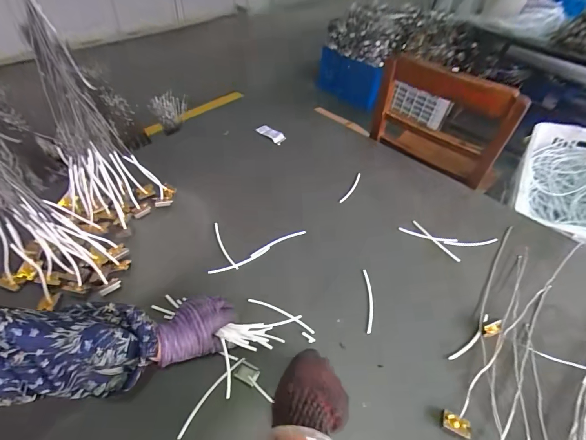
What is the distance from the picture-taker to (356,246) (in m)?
0.624

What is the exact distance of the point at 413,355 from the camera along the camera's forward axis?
20.57 inches

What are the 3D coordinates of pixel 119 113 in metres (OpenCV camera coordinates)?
(-0.538, -0.329, 0.965)

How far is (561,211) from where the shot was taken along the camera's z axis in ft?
2.979

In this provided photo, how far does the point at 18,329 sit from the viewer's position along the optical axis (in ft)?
0.988

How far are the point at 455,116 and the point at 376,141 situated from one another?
165.3cm

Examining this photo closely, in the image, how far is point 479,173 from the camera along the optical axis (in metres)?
0.821

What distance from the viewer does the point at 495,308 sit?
0.578m

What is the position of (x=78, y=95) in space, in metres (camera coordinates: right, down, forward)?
(-0.355, -0.206, 0.515)

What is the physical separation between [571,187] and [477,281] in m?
0.603

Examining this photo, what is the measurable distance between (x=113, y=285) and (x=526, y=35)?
2383 millimetres

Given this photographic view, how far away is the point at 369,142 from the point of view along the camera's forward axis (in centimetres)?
95.7

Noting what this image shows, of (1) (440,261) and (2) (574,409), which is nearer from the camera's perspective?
(2) (574,409)

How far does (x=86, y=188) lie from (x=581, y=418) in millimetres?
908

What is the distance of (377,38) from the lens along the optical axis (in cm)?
250.8

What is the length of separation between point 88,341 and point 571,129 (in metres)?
1.446

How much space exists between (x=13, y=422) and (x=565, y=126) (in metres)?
1.583

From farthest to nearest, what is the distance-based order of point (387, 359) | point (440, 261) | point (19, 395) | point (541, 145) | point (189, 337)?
point (541, 145) → point (440, 261) → point (387, 359) → point (189, 337) → point (19, 395)

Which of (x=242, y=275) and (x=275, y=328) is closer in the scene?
(x=275, y=328)

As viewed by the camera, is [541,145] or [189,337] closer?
[189,337]

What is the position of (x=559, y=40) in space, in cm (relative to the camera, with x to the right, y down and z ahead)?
(137.1, -92.1, 160.1)

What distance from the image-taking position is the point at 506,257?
0.672 m

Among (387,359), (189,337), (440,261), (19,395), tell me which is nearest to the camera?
(19,395)
